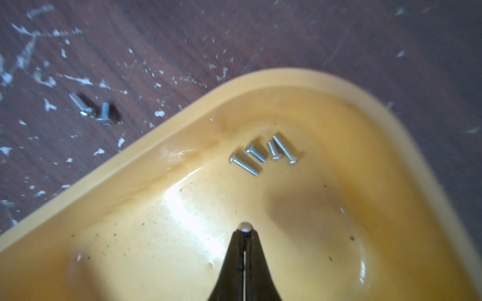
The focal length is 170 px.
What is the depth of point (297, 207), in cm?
12.3
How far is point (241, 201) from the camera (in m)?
0.13
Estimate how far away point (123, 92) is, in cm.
13.1
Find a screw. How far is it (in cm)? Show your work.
Location: (277, 137)
Edge pixels: (275, 134), (295, 162)
Span in the image = √((295 - 275)² + (162 - 134)²) = 34 px
Physical span ≈ 2.3 cm
Depth = focal length · physical span / span in the image = 170 · 2.3 / 34 = 11.5 cm
